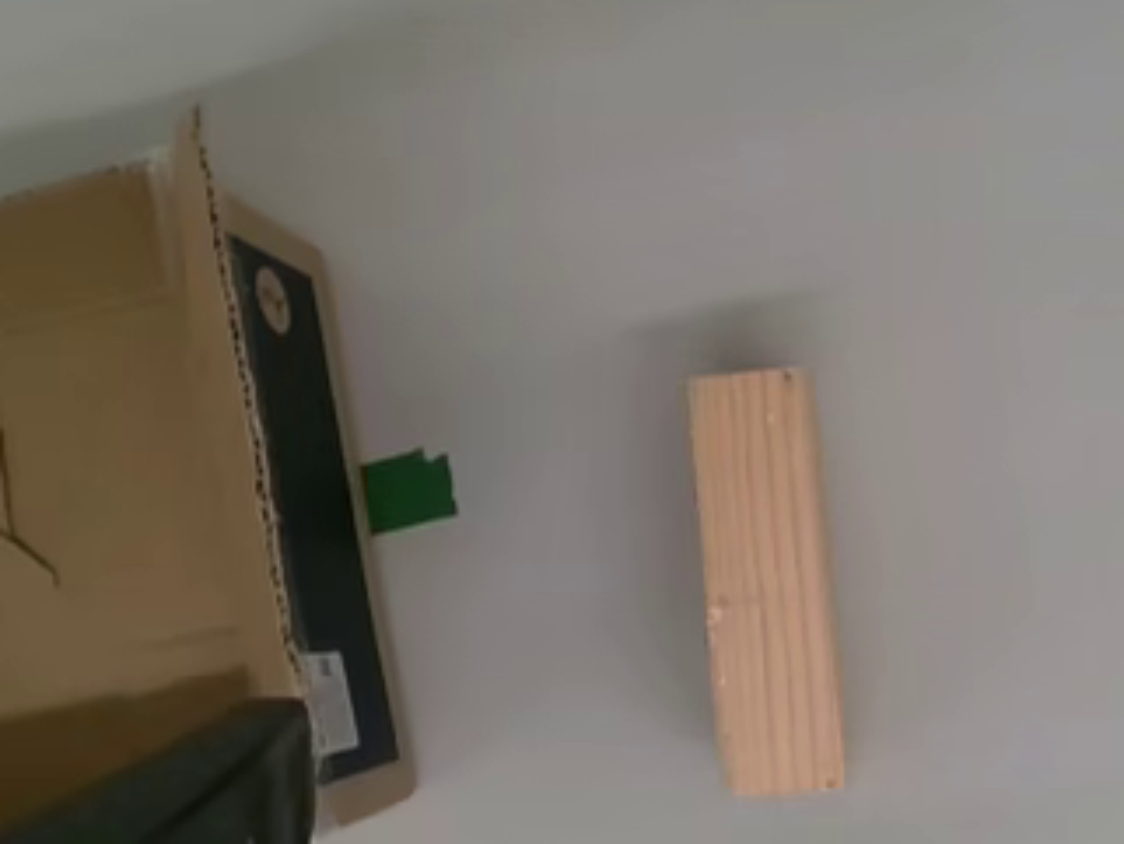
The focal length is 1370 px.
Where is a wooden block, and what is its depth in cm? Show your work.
Position in the image: (754, 446)
Edges: (748, 375), (785, 794)
Size in pixels = sqrt((785 - 748)^2 + (794 - 375)^2) = 421 px
Real size ≈ 12.4 cm
Distance = focal length * real size / size in pixels = 1370 * 12.4 / 421 = 40.4 cm
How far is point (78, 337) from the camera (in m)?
0.506
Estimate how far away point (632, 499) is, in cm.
47.1
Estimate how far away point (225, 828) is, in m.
0.088
